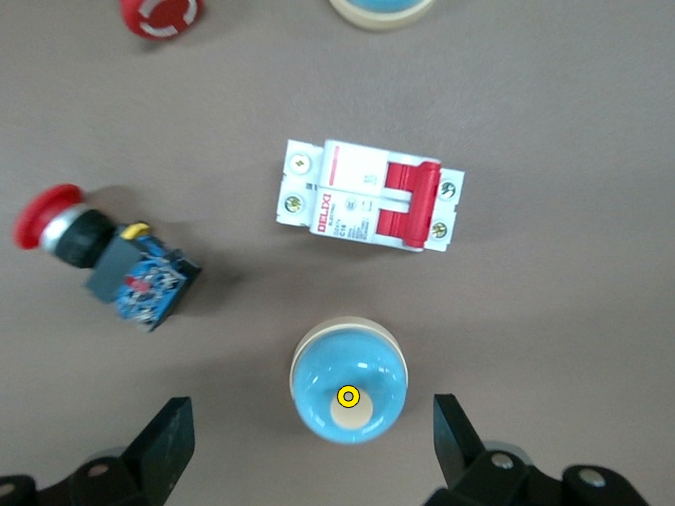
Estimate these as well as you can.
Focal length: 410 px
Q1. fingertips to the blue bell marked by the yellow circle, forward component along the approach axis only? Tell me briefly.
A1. Looks like 0.026 m.

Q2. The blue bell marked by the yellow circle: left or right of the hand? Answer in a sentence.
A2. For the blue bell marked by the yellow circle, it's right.

